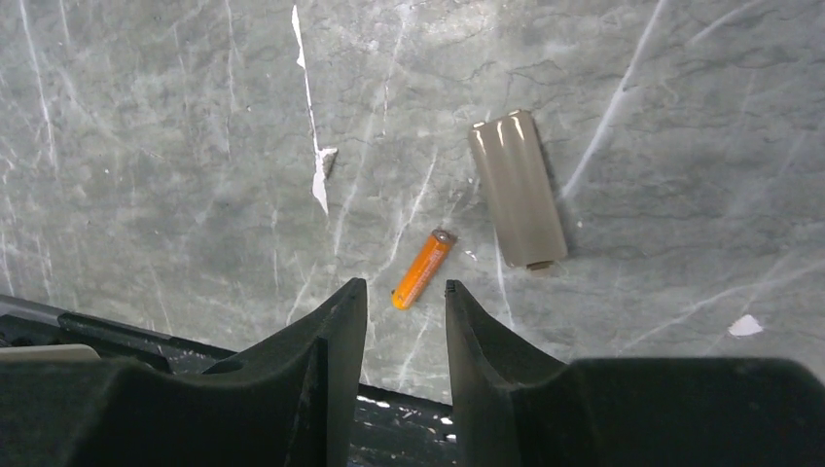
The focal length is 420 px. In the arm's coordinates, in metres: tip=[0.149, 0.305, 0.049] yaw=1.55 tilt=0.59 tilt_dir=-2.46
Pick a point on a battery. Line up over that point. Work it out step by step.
Battery: pixel (422, 269)
Where the gripper would land: (440, 243)
Offset right in the picture ≈ -0.007 m
Offset up in the picture ≈ -0.013 m
Picture right, in the arm's axes = (cos(yaw), sin(yaw)) = (cos(1.55), sin(1.55)) = (0.021, 1.000)
Picture up, in the arm's axes = (-sin(yaw), cos(yaw)) = (-1.000, 0.021)
Move = offset right × picture right + offset up × picture up = -0.007 × (0.021, 1.000) + (-0.013) × (-1.000, 0.021) = (0.013, -0.007) m
Target = tip + move = (0.149, 0.305) + (0.013, -0.007) = (0.162, 0.298) m
Distance to move = √(0.013² + (-0.007)²) = 0.015 m
Lined up before the move (within 0.02 m)? 0.015 < 0.02, so yes
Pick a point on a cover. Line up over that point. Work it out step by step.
Cover: pixel (516, 188)
Where the gripper would land: (440, 243)
Offset right in the picture ≈ 0.029 m
Offset up in the picture ≈ 0.029 m
Picture right, in the arm's axes = (cos(yaw), sin(yaw)) = (cos(1.55), sin(1.55)) = (0.021, 1.000)
Picture up, in the arm's axes = (-sin(yaw), cos(yaw)) = (-1.000, 0.021)
Move = offset right × picture right + offset up × picture up = 0.029 × (0.021, 1.000) + 0.029 × (-1.000, 0.021) = (-0.028, 0.030) m
Target = tip + move = (0.149, 0.305) + (-0.028, 0.030) = (0.121, 0.335) m
Distance to move = √((-0.028)² + 0.030²) = 0.041 m
Lined up before the move (within 0.02 m)? 0.041 ≥ 0.02, so no
